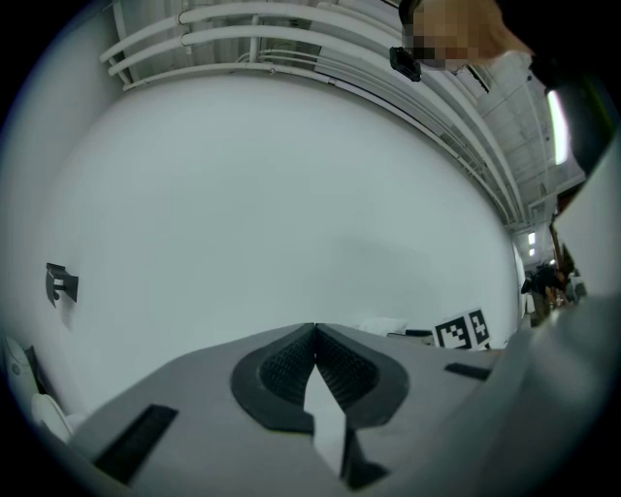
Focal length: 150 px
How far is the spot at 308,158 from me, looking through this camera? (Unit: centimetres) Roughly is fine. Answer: It's 46 centimetres away.
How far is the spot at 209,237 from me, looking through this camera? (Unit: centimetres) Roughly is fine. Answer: It's 32 centimetres away.
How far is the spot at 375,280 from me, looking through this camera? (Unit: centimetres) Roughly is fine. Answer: It's 40 centimetres away.
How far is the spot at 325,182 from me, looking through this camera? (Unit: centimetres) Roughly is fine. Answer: It's 45 centimetres away.
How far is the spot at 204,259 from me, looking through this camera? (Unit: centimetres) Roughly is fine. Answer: It's 30 centimetres away.
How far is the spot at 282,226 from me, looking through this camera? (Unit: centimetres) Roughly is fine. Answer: It's 37 centimetres away.
